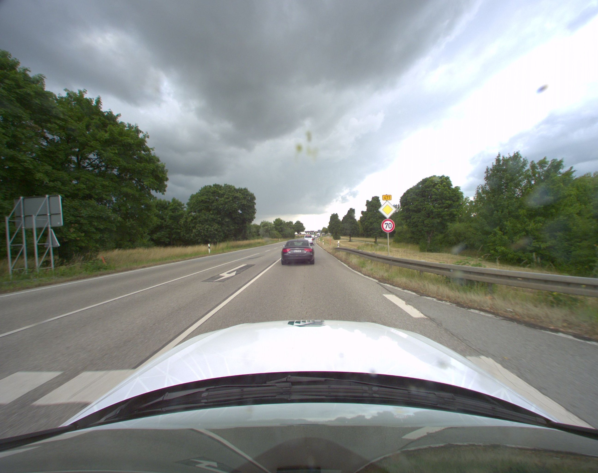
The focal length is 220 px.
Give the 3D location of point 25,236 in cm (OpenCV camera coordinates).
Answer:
(-1361, 7, 1095)

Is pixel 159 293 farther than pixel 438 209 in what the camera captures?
No

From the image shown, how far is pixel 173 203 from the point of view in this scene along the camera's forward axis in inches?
1609

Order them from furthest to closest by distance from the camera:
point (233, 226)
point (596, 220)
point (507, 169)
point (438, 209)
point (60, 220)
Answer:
point (233, 226) > point (438, 209) > point (507, 169) > point (596, 220) > point (60, 220)

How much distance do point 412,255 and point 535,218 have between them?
1074 centimetres

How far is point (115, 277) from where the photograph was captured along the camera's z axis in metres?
9.00

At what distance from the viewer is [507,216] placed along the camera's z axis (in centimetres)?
1949

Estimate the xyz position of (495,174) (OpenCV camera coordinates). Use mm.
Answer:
(17587, -5443, 20446)

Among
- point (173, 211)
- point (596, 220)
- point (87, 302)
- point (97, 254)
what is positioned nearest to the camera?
point (87, 302)

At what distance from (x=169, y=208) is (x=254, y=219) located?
16.0 m

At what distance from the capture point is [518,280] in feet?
14.6

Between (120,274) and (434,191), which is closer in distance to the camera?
(120,274)

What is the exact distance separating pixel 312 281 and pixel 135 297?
16.5 feet

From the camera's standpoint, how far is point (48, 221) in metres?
9.46

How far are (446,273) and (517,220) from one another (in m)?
20.6

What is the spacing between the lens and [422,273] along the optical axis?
22.9 feet

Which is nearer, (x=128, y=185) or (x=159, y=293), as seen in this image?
(x=159, y=293)

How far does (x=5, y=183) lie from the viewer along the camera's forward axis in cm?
1182

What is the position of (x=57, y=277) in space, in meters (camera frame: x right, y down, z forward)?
(-9.21, 1.57, 8.40)

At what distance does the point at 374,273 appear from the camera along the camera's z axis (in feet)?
27.4

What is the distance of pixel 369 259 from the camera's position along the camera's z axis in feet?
37.3

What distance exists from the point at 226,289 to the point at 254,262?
7088mm

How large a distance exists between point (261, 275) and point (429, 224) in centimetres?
2628
